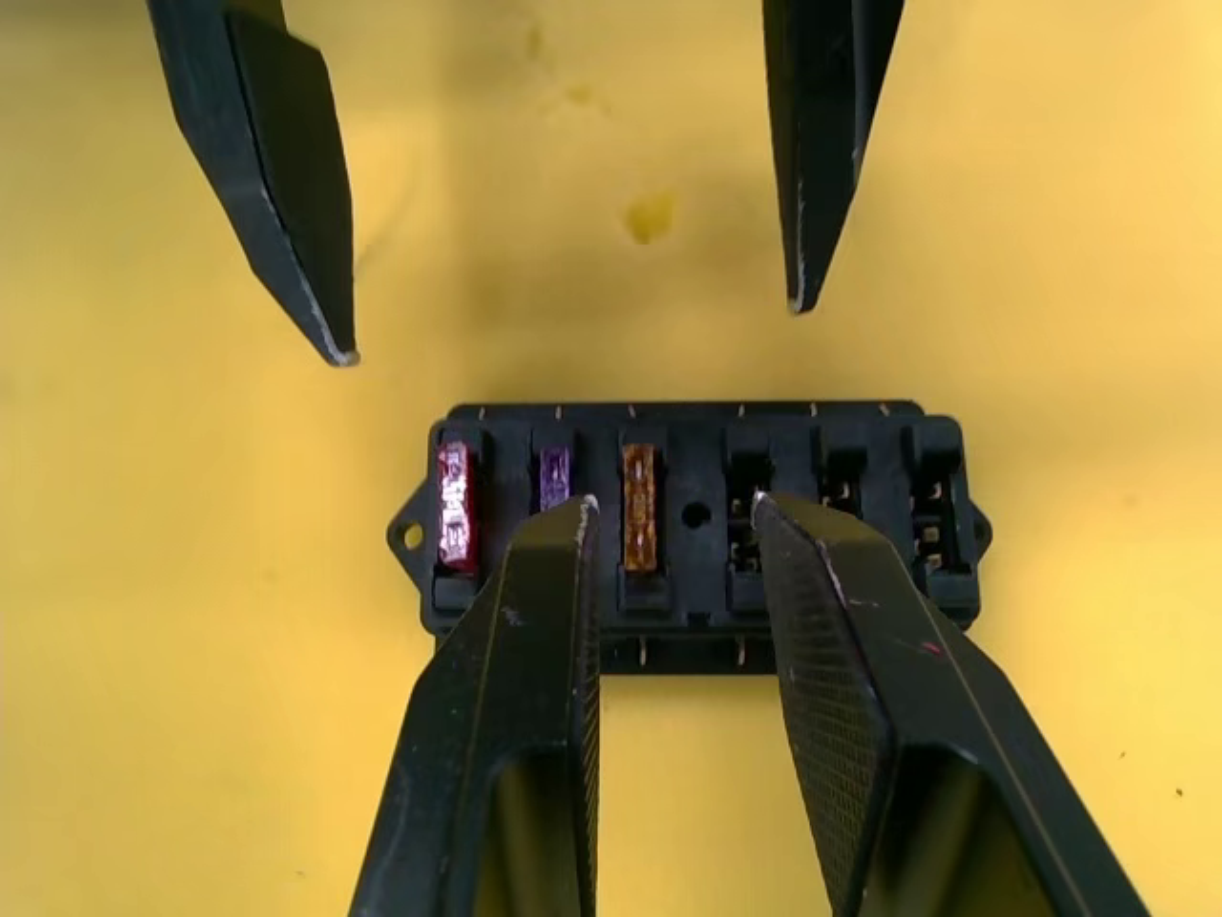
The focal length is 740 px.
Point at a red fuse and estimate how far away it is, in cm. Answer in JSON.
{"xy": [455, 467], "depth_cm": 12.0}
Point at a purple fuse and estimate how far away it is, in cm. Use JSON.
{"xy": [554, 459], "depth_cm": 12.2}
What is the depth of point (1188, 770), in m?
0.128
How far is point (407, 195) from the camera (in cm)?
16.2
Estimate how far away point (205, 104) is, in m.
0.102
